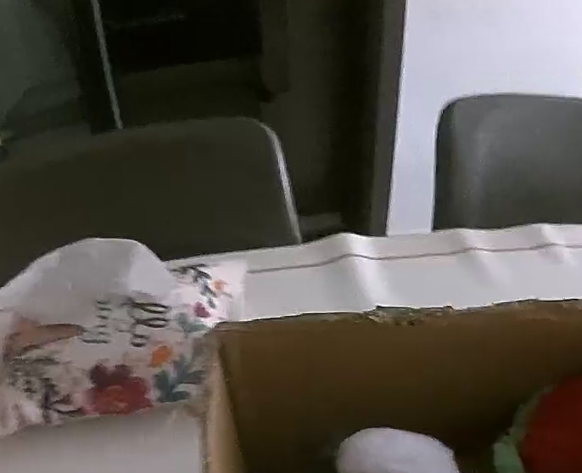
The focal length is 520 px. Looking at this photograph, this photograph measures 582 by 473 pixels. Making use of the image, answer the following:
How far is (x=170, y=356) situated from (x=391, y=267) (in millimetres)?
236

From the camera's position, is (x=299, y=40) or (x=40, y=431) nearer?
(x=40, y=431)

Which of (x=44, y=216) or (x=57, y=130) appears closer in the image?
(x=44, y=216)

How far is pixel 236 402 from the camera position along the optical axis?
0.254 meters

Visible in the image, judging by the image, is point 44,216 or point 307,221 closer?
point 44,216

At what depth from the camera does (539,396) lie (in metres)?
0.263

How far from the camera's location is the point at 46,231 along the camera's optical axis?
1.603ft

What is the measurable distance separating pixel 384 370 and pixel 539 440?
94mm

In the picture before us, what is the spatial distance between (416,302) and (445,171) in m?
0.188

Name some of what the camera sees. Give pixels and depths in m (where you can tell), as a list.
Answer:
- floral pouch (118, 352): 0.345 m
- open cardboard box (228, 471)

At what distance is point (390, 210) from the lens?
1.545 meters

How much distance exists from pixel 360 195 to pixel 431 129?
0.331 metres

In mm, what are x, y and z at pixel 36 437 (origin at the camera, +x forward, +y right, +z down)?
(350, -202, 145)

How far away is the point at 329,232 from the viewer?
5.805ft

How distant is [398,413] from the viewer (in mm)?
270

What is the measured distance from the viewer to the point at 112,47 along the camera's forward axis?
52.37 inches

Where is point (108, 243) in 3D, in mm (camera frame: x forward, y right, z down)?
(341, -123, 0)

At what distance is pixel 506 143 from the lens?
573 mm
